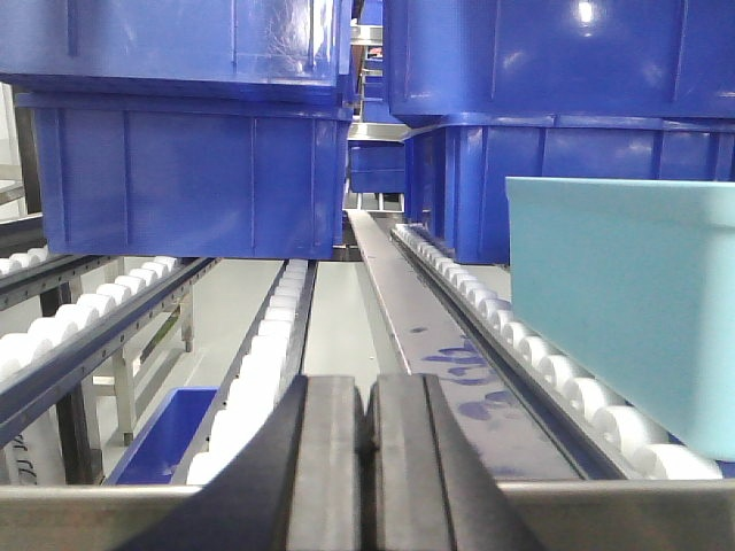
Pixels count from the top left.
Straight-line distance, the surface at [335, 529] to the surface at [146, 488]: 105 mm.
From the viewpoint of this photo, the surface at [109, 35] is 522 mm away.
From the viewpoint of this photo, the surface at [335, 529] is 69 mm away.
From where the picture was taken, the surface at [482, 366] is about 315 mm away.
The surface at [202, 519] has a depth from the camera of 66 mm.
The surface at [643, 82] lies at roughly 635 mm from the camera.
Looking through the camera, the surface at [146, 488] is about 155 mm away.
